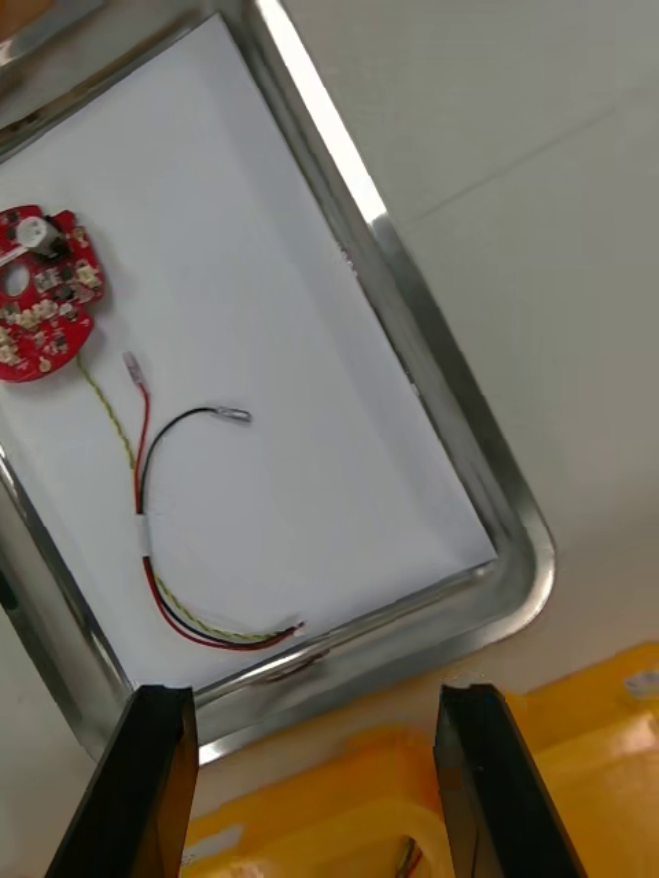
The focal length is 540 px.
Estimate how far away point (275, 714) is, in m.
0.264
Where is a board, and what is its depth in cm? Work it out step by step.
Pixel: (41, 310)
Opposite edges: (52, 216), (52, 372)
Size in the image = 372 - 216 = 156 px
Real size ≈ 8.1 cm
Depth = focal length * real size / size in the image = 540 * 8.1 / 156 = 28.0 cm
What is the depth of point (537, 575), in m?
0.240
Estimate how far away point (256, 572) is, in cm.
28.6
